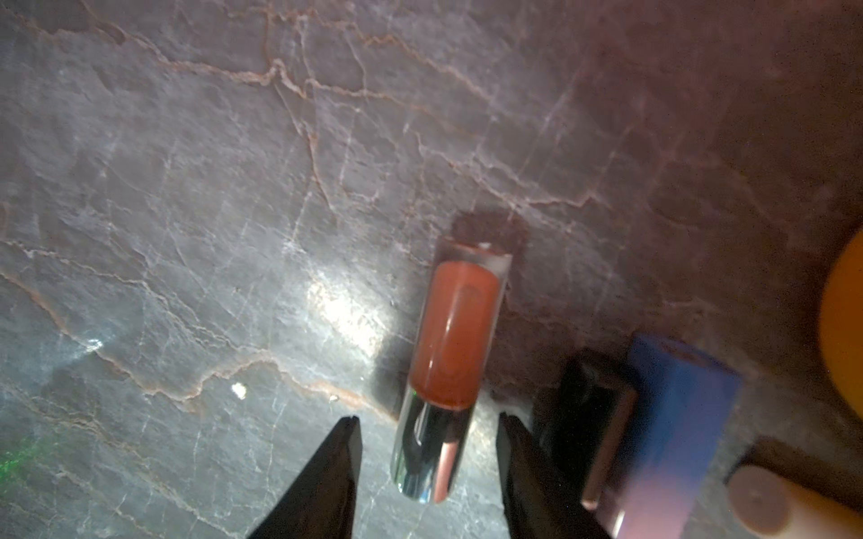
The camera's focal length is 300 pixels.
1. Up or down from the gripper's aim in the wrist cam: how far to the lipstick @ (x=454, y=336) in centimetres?
up by 3.3 centimetres
2. distance from fingertips to the black tube @ (x=589, y=396) in centimetres?
4.9 centimetres
3. my fingertips and the blue-to-pink square tube @ (x=672, y=421), less than 3 centimetres apart?
nope
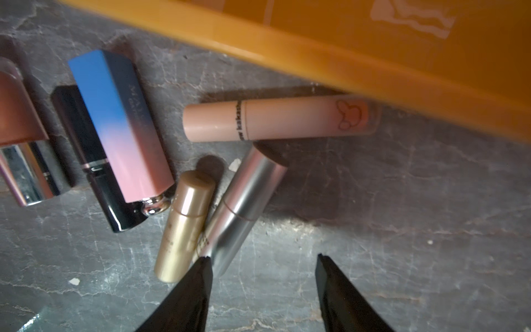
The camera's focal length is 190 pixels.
4. Up or down from the gripper's aim in the wrist cam: how far to the silver lipstick @ (x=244, y=206) in centimetres?
up by 2.5 centimetres
